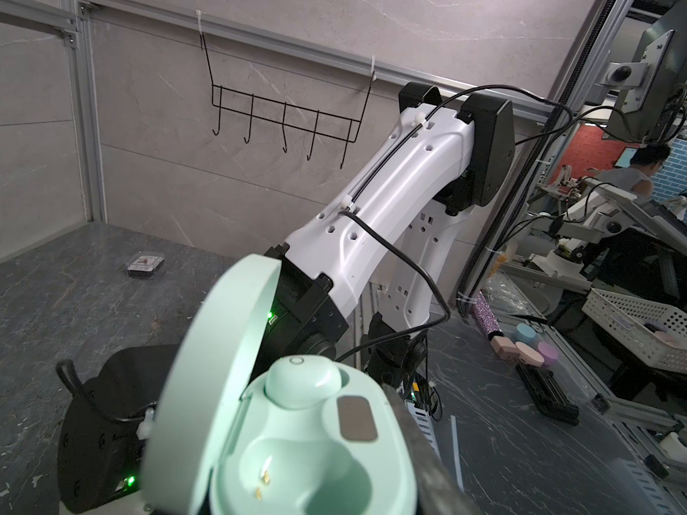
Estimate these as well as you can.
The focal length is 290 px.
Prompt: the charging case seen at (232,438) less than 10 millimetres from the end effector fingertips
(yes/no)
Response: no

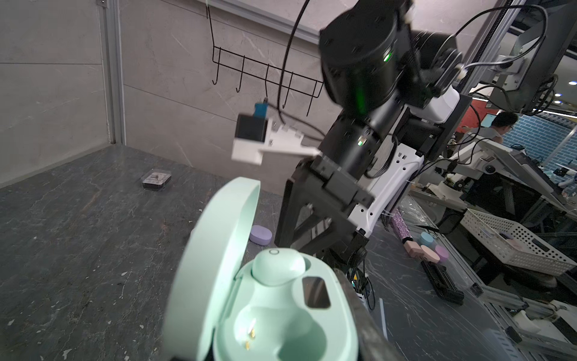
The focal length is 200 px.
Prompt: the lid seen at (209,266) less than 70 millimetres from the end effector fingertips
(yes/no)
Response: yes

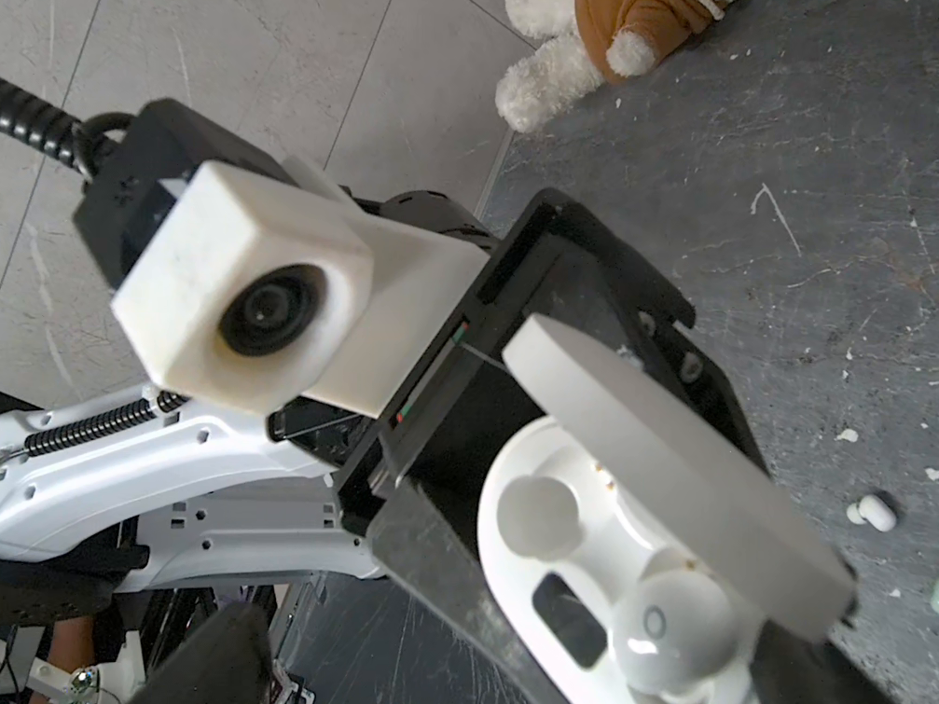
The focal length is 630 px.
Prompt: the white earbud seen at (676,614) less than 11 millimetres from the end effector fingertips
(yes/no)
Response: no

